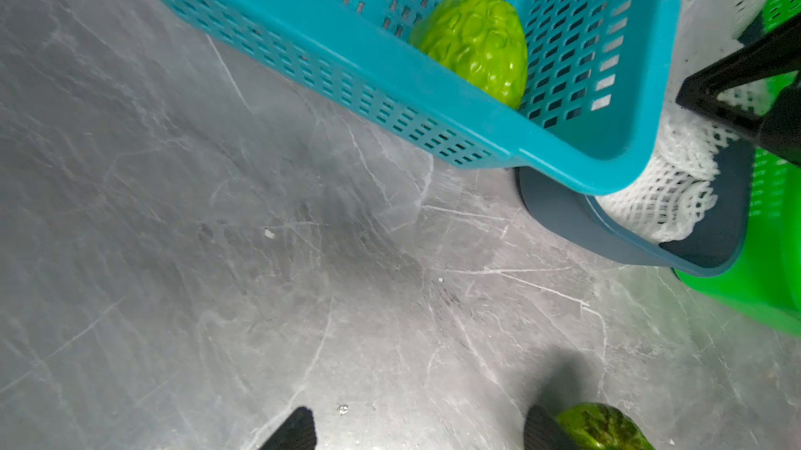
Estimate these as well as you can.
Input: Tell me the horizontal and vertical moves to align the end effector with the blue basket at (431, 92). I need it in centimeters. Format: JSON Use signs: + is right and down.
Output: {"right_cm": 0.2, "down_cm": -8.5}
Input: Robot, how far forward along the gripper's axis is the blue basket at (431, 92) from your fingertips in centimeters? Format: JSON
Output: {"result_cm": 4.5}
